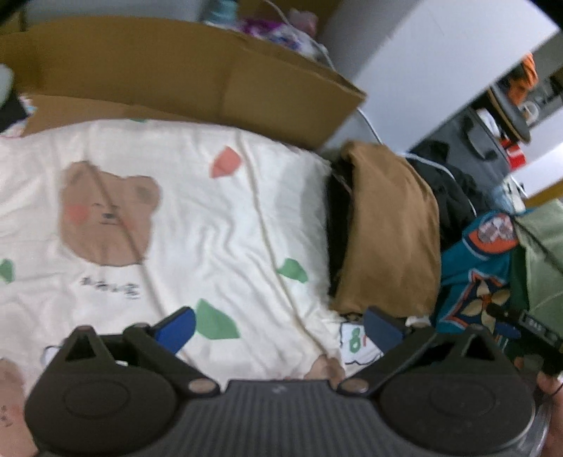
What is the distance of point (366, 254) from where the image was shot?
36.6cm

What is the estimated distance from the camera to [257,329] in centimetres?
33.6

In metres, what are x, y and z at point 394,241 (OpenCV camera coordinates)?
(0.189, -0.010, 0.395)

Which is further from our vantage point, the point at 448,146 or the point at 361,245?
the point at 448,146

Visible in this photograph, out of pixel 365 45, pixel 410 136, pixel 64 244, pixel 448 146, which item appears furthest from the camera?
pixel 448 146

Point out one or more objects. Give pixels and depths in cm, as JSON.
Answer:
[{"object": "cream bear-print bedsheet", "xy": [197, 225], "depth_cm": 37.3}, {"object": "folded brown garment", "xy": [387, 232], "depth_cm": 39.0}, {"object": "teal patterned garment", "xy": [475, 281], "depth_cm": 41.4}, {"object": "dark suitcase", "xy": [472, 141], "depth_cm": 57.8}, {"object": "flattened cardboard box", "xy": [183, 70], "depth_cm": 36.2}]

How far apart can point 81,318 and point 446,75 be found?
67.5 centimetres

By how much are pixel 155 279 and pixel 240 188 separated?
0.729 ft

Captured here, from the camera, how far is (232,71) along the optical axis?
1.185 ft

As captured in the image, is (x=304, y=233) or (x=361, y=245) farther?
(x=304, y=233)

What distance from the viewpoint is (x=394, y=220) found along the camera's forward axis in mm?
407

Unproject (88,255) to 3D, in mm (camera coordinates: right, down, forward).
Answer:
(-249, 10, 279)

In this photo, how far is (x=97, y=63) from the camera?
0.326m

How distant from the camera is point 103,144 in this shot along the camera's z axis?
0.383m

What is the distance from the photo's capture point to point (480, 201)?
655mm

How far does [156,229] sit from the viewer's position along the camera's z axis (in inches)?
13.59

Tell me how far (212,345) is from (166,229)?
172 millimetres

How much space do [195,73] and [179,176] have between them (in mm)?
191
